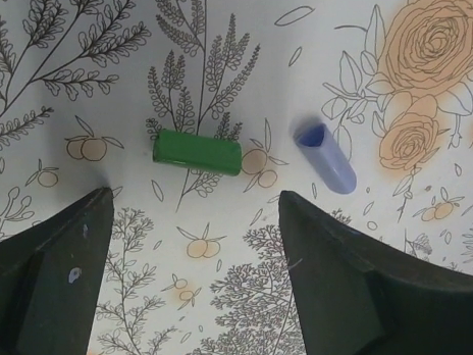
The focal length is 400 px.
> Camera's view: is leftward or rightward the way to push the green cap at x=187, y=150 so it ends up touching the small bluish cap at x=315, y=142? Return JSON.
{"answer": "rightward"}
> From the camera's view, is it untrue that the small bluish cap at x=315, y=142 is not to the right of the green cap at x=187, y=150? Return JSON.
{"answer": "yes"}
